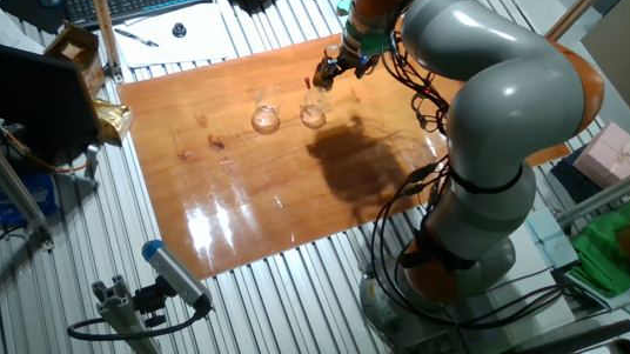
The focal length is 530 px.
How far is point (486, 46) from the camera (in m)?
0.804
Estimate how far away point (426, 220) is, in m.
0.956
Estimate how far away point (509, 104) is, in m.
0.692
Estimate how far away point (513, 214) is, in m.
0.826
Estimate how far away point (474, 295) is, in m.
0.955
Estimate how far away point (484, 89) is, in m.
0.713
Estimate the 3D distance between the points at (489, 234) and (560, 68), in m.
0.290
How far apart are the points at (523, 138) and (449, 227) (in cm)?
24.7
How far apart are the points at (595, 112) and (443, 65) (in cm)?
22.0
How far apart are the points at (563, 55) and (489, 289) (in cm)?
44.5
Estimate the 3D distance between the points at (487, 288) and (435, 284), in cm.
10.2
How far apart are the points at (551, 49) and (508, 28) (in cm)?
7.3
